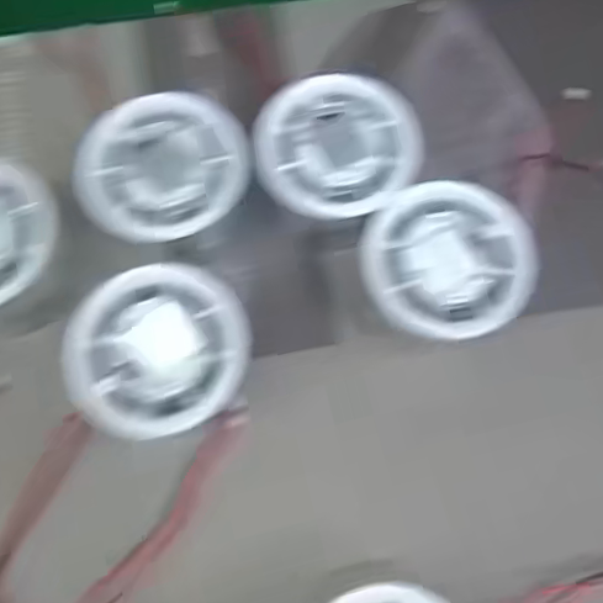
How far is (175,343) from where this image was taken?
0.837ft

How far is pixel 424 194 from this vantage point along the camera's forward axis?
0.898 feet

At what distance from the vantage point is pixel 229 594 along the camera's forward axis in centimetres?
29.2

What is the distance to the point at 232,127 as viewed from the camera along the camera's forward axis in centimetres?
27.5

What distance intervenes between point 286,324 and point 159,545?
0.314 feet

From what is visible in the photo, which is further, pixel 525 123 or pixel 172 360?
pixel 525 123

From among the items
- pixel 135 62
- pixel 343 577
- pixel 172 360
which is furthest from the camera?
pixel 135 62

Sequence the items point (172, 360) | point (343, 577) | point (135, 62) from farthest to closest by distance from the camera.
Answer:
point (135, 62) > point (343, 577) > point (172, 360)

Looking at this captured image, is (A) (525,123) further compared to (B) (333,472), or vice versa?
(A) (525,123)

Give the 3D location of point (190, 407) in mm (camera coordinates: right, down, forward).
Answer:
(-38, 35, 255)

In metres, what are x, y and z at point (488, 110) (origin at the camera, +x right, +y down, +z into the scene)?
(0.088, -0.089, 0.339)

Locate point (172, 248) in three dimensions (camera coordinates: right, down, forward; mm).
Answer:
(-54, -23, 307)

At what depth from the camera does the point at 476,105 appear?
1.117ft

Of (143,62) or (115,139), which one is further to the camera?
(143,62)

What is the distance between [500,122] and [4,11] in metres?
0.266

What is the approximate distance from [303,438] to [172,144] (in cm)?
12.7

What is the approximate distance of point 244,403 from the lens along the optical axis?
0.302 metres

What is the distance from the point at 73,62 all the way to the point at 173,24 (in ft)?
0.168

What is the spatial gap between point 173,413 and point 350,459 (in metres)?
0.084

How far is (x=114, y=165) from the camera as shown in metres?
0.271

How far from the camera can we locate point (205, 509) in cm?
29.4

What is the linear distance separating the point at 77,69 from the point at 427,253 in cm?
18.4

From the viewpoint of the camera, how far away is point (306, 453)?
0.303 meters
